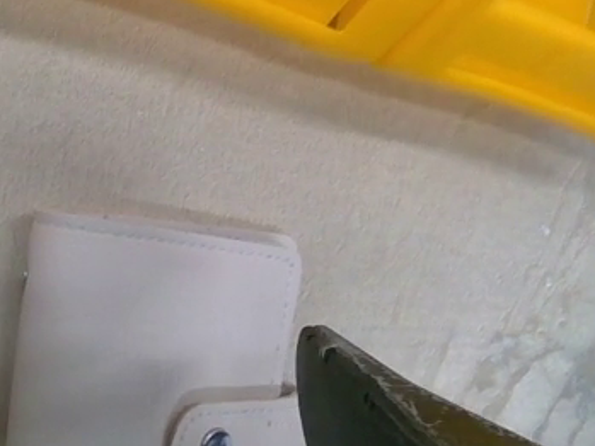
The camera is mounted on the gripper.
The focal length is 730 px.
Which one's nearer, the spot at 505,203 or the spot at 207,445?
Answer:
spot at 207,445
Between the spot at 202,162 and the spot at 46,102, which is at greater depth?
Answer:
spot at 202,162
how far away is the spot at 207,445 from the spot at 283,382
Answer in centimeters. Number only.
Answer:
3.1
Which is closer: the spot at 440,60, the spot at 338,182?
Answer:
spot at 440,60
